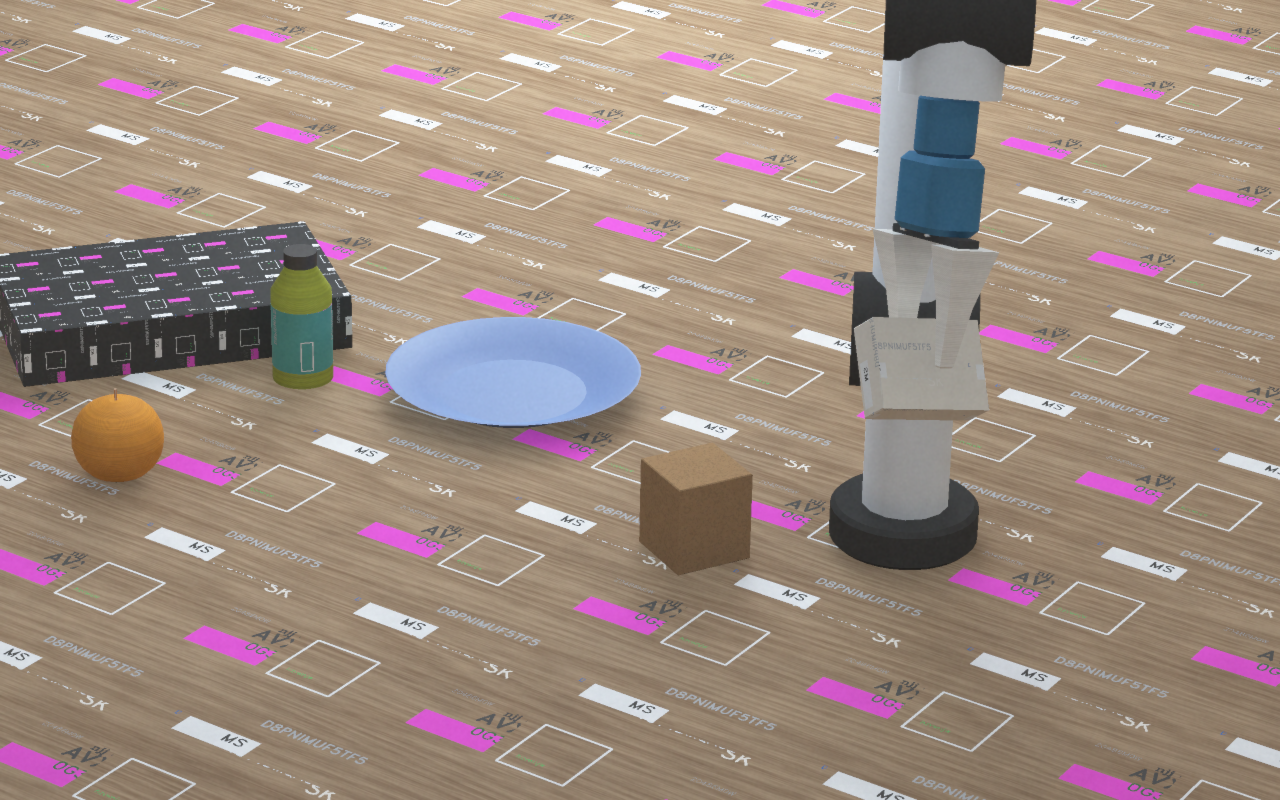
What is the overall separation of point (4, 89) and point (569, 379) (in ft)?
3.137

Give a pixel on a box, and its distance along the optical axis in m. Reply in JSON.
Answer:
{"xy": [914, 372], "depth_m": 2.522}

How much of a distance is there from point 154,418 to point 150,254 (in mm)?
361

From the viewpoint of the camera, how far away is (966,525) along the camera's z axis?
2.961 m

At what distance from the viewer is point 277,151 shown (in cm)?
376.4

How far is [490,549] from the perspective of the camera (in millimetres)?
2975

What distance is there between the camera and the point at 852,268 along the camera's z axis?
138.38 inches

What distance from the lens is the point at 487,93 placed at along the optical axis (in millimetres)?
3929

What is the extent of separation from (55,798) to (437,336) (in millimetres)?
806

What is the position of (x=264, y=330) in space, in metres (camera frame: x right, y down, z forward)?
(-0.343, -0.064, 3.290)

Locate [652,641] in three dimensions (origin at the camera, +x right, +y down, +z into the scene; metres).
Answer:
(0.010, 0.191, 2.841)

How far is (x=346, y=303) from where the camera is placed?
10.844ft

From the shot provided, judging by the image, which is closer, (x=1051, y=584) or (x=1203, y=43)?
(x=1051, y=584)

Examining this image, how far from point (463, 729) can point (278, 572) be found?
29.2cm

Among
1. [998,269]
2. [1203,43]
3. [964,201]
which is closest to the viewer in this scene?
[964,201]

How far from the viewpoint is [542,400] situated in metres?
3.224

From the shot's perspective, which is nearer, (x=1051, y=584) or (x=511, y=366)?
(x=1051, y=584)

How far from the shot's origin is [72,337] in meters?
3.233
